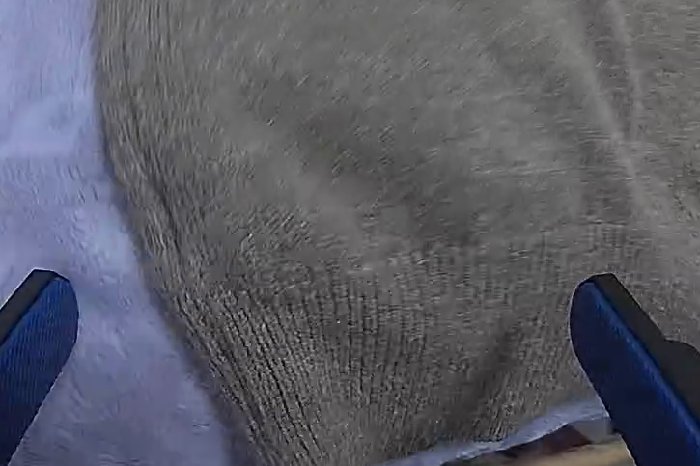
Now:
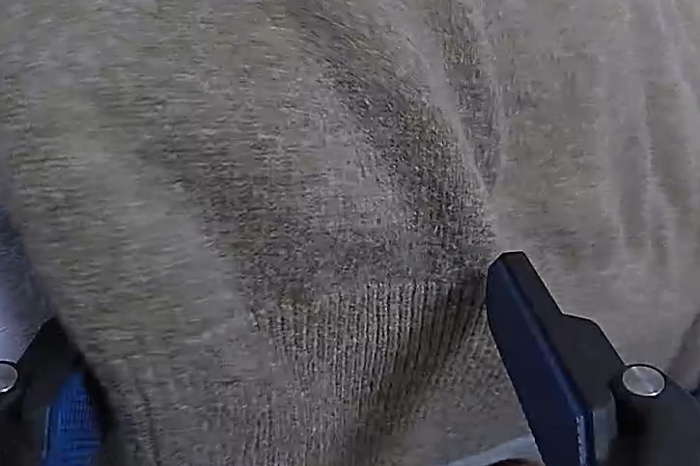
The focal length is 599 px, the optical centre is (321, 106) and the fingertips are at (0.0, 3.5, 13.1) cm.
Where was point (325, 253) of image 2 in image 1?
[486, 198]
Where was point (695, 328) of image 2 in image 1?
out of view
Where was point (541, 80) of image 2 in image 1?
[667, 33]
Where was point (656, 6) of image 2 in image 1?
out of view
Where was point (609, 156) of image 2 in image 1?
out of view
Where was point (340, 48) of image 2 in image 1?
[483, 20]
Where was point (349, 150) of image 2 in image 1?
[500, 107]
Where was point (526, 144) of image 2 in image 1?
[657, 92]
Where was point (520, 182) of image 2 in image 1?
[655, 127]
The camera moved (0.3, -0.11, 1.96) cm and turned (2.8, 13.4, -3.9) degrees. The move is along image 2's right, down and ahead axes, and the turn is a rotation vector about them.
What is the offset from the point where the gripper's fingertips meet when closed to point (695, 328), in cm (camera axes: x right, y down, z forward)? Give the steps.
Same point in image 1: out of view, so can't triangulate
Estimated depth ≈ 19.7 cm
Right of the camera ≈ 15.2 cm
Down from the camera ≈ 9.0 cm
Offset = (right, down, depth) - fingertips = (15.2, 9.0, 19.7) - (0.0, 3.5, 13.1) = (15.2, 5.5, 6.6) cm
Would closing now pinch that exact spot? no
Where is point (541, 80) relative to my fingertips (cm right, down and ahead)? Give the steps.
Same point in image 1: (667, 33)
Lens distortion: too large to triangulate
Estimated depth ≈ 17.3 cm
Right of the camera ≈ 6.6 cm
Down from the camera ≈ -0.8 cm
Offset = (right, down, depth) - fingertips = (6.6, -0.8, 17.3) - (0.0, 3.5, 13.1) = (6.6, -4.3, 4.2) cm
Would closing now pinch that exact spot? no
